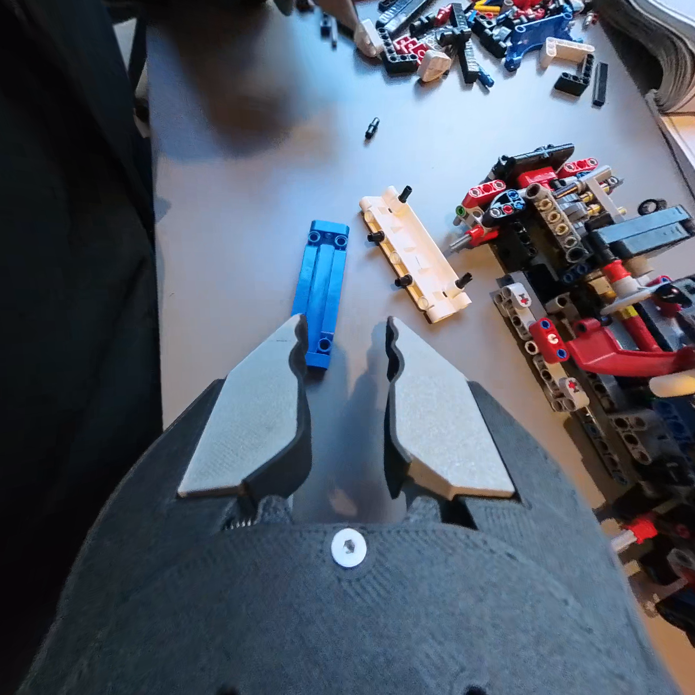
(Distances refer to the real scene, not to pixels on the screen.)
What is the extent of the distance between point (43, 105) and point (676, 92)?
0.38 meters

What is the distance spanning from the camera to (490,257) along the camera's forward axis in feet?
0.60

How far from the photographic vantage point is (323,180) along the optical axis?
19.2 cm

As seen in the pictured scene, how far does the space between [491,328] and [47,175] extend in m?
0.21

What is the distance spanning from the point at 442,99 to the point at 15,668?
0.40m

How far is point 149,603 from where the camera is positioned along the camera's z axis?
0.142 ft

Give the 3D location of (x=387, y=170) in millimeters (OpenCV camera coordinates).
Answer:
(27, -120, 198)

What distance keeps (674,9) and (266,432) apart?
1.317 feet

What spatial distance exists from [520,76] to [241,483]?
34.0 cm

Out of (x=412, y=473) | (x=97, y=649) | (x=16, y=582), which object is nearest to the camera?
(x=97, y=649)

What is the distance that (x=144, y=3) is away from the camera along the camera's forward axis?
0.23 m

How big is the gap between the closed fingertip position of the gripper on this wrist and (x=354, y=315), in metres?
0.01

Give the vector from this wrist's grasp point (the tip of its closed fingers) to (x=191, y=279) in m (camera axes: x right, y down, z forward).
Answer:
(-0.088, -0.024, 0.013)

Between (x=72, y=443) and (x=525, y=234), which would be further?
(x=525, y=234)

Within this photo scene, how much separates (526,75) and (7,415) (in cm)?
38.1

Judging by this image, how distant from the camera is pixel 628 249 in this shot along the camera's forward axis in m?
0.12

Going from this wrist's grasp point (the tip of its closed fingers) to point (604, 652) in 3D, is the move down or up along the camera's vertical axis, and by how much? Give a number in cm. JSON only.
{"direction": "down", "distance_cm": 5.5}

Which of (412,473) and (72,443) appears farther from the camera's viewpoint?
(72,443)

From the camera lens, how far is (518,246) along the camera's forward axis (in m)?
0.17

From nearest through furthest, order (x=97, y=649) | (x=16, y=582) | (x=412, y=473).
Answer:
(x=97, y=649) < (x=412, y=473) < (x=16, y=582)

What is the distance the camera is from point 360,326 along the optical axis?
0.537 feet

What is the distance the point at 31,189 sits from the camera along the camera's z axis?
10.1cm

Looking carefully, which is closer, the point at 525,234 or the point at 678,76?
the point at 525,234

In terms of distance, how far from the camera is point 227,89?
0.687ft

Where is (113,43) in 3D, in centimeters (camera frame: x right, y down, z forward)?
(-11.6, -15.1, 14.5)

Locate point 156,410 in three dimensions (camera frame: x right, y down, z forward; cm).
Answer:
(-10.0, 3.3, 15.3)

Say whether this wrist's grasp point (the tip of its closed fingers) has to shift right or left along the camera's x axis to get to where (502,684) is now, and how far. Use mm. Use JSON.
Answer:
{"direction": "right", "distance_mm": 20}
